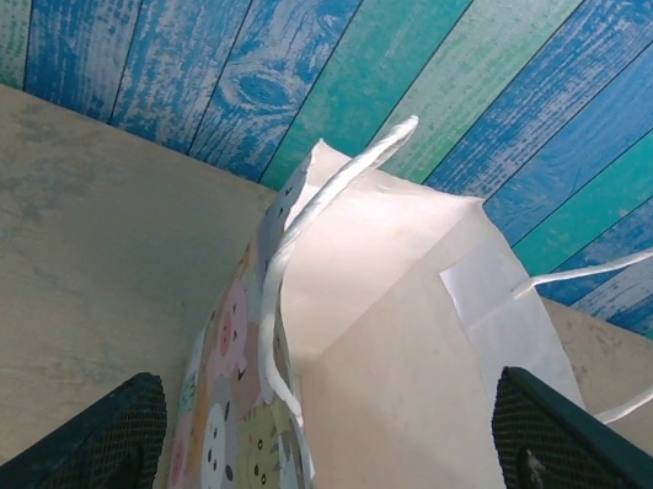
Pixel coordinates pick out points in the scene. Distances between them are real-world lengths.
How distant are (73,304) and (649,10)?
1.995 ft

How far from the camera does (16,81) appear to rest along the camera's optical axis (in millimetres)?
518

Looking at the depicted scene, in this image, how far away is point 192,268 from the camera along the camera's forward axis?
0.482 meters

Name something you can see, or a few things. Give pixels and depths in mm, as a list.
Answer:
- paper bag (411, 340): 334 mm

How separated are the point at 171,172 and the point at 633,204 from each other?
1.995 feet

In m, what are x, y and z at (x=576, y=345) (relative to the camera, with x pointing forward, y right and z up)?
(0.734, 0.382, -0.155)

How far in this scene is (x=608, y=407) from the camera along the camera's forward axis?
0.680 m

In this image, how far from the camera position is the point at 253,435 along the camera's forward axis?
0.203m

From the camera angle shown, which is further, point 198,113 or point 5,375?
point 198,113

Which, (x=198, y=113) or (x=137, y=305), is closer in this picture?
(x=137, y=305)

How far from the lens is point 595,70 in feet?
1.674

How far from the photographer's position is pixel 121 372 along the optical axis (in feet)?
1.281

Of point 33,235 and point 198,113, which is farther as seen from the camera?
point 198,113

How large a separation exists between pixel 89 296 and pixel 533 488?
1.343 ft

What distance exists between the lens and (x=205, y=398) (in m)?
0.286

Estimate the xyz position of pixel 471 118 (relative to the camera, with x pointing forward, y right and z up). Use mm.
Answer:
(557, 170, 148)

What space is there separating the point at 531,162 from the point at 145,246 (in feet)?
1.539

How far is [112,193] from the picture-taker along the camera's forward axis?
487 mm
